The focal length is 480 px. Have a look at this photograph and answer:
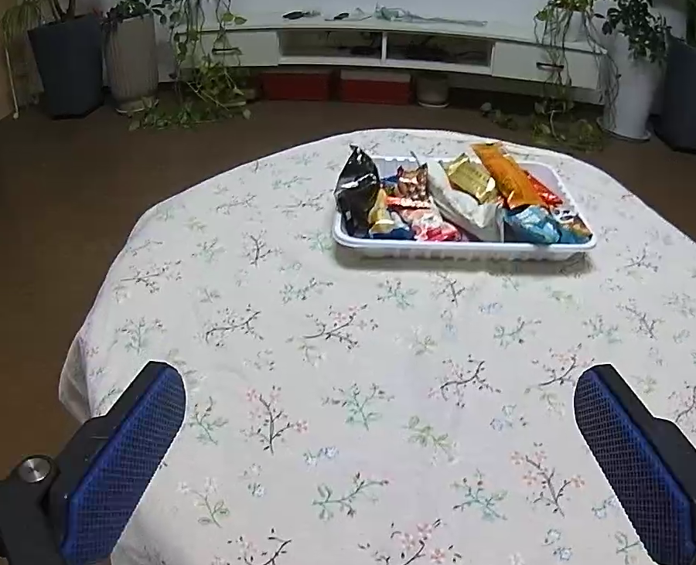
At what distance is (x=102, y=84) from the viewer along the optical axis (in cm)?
256.2

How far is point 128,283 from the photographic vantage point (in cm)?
54.8

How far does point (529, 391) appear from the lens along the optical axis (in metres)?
0.427

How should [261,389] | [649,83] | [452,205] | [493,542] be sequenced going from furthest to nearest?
[649,83], [452,205], [261,389], [493,542]

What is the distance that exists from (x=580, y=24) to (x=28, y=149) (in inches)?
122.20

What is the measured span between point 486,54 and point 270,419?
2.393 metres

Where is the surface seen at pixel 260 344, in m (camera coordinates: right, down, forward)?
(-0.089, 0.063, 0.479)

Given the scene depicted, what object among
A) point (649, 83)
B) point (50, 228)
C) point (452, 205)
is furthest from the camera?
point (649, 83)

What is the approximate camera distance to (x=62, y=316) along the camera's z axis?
4.210 ft

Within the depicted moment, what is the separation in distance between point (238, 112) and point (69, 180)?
0.940 metres

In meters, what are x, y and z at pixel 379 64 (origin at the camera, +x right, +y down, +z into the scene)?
(0.153, -1.122, 2.285)

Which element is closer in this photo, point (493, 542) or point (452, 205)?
point (493, 542)

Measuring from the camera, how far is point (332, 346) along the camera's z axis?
1.568ft

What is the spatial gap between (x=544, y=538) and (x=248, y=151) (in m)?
1.969

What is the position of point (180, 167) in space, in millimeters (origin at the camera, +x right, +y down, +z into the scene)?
(-730, -484, 1938)

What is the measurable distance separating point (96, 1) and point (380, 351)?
291.3 centimetres

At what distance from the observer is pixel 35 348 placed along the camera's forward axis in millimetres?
1185

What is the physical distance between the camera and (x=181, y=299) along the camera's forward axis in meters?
0.528

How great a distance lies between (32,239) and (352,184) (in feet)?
5.159

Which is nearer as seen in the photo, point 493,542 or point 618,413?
point 618,413

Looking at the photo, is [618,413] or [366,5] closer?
[618,413]

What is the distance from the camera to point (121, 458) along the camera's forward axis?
86 mm

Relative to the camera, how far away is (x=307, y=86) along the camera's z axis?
242.3 centimetres
